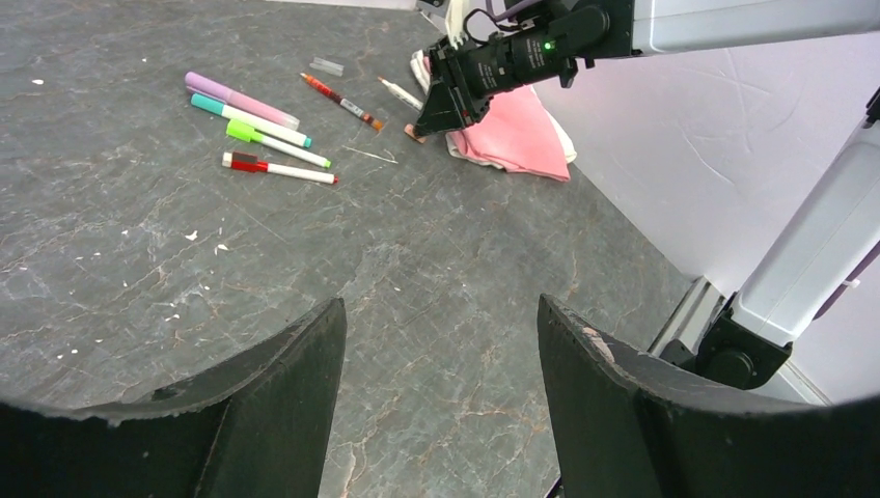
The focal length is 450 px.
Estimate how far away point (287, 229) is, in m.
0.419
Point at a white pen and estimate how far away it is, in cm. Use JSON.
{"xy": [399, 92], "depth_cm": 64.7}
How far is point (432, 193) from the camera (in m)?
0.549
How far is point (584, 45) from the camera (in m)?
0.411
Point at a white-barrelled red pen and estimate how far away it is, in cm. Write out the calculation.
Location: (243, 161)
Opposite edges: (223, 158), (337, 177)
Apparent size = sqrt((337 - 223)^2 + (177 - 158)^2) = 116 px
Real size ≈ 10.9 cm
Distance = focal length * real size / apparent size = 450 * 10.9 / 116 = 42.3 cm
